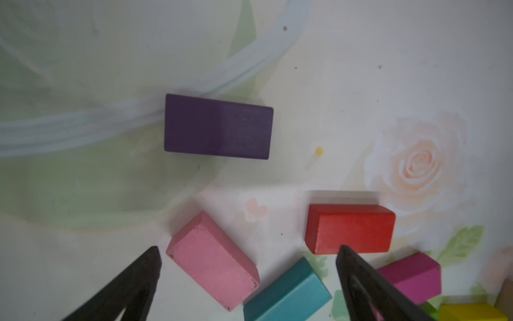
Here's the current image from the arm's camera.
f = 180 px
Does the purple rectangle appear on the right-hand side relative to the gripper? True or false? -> false
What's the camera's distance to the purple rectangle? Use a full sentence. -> Along the camera's viewing axis, the purple rectangle is 0.10 m out.
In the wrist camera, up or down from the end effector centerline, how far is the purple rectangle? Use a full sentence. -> Aligning the fingers with the purple rectangle, as seen in the wrist camera, takes a vertical move of 0.06 m up.
